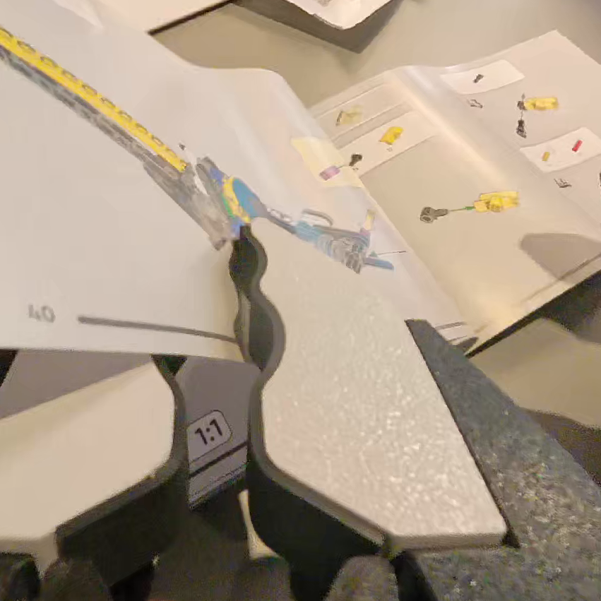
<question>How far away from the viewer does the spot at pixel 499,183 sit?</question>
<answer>24.6 centimetres.</answer>
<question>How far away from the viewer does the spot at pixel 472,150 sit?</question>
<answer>25.2 centimetres.</answer>
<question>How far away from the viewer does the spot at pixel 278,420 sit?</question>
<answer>7.8 centimetres.</answer>
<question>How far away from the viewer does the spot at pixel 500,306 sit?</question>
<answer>22.1 centimetres.</answer>
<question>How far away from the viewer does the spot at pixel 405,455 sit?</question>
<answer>7.6 centimetres.</answer>
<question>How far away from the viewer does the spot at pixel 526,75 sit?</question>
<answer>30.9 centimetres.</answer>
